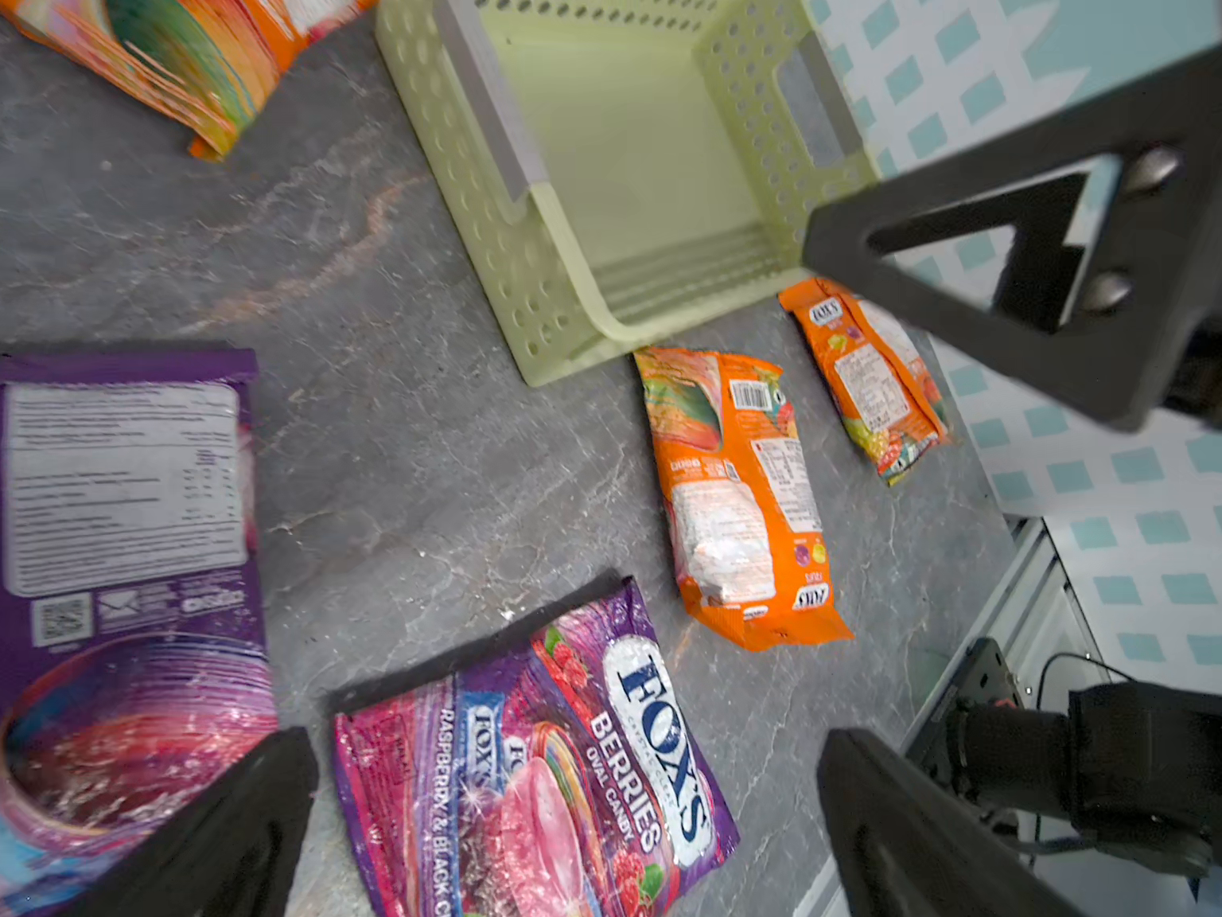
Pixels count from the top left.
distance between the purple bag at [537, 813] and the orange bag at [744, 519] (m)	0.175
length estimate for the orange bag at [744, 519] (m)	0.171
the purple bag at [537, 813] depth value (m)	0.206
farther item, the basket at [622, 127] vs the orange bag at [744, 519]	basket
